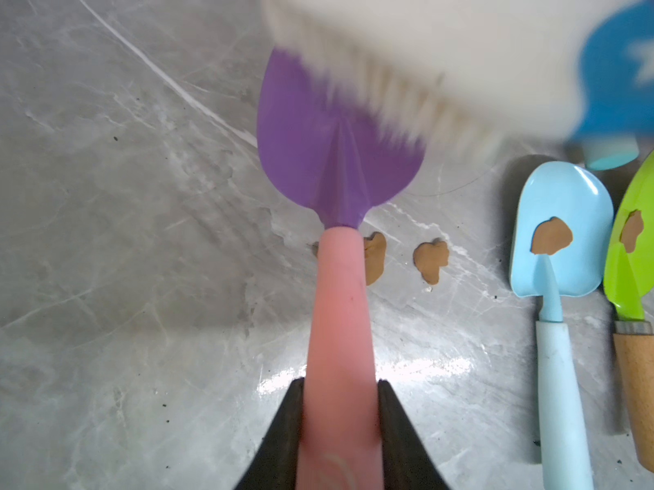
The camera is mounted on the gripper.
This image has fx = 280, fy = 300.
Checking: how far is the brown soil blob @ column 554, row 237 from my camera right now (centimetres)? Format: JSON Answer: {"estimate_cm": 19.4}
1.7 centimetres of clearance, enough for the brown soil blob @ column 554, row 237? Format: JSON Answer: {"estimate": false}
